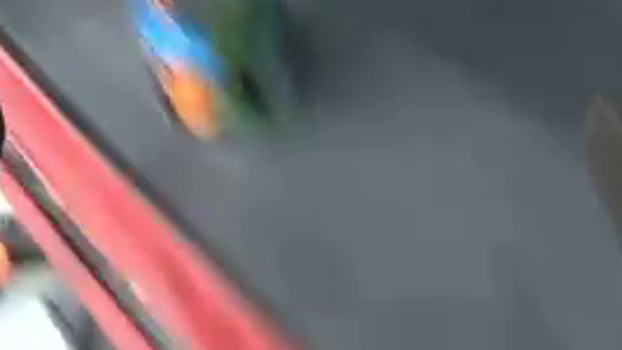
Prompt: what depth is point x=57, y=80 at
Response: 0.378 meters.

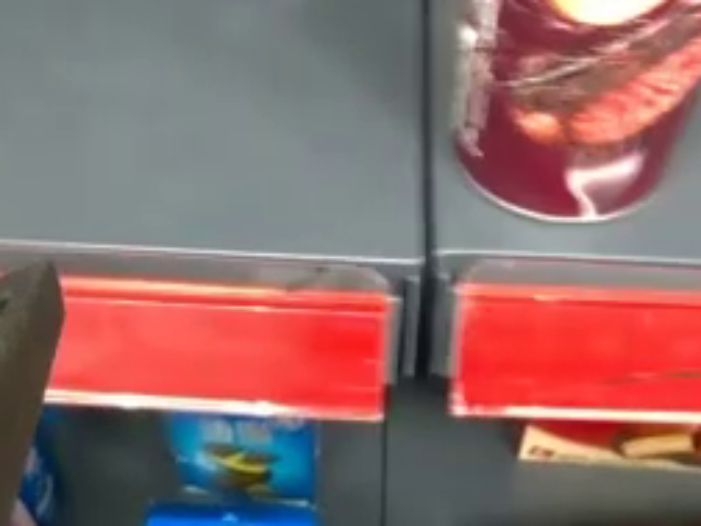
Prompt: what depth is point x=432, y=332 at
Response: 0.265 meters.

